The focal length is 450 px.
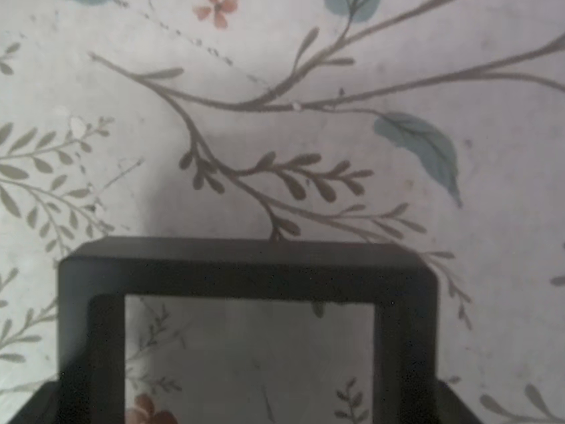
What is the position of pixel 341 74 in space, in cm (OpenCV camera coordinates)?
(1.5, -3.3, 11.4)

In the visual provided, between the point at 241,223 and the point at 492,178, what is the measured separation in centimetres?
6.4

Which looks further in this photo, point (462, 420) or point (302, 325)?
point (302, 325)

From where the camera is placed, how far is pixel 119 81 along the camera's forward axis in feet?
0.370

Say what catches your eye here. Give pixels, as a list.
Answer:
- black brooch box [247, 267]

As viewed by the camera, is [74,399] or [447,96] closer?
[74,399]

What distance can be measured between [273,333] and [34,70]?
91 millimetres

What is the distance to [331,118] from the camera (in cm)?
11.5

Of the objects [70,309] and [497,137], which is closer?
[70,309]

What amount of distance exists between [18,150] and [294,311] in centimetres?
8.4

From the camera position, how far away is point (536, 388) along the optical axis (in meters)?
0.123

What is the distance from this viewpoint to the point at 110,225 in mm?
116

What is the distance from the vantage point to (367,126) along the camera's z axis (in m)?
0.115

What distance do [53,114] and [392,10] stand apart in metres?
0.093

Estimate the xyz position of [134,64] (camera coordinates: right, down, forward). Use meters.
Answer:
(-0.040, -0.037, 0.112)

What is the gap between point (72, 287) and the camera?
81mm

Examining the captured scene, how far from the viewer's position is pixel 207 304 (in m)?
0.119

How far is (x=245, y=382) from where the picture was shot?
0.121 m
